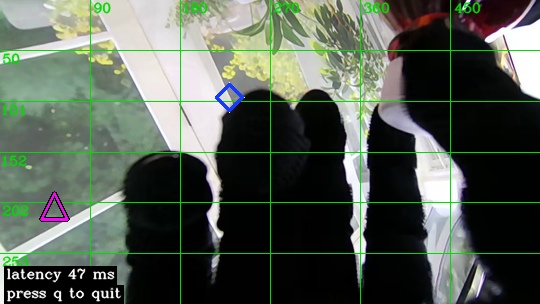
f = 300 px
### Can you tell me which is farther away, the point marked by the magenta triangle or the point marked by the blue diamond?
point marked by the blue diamond

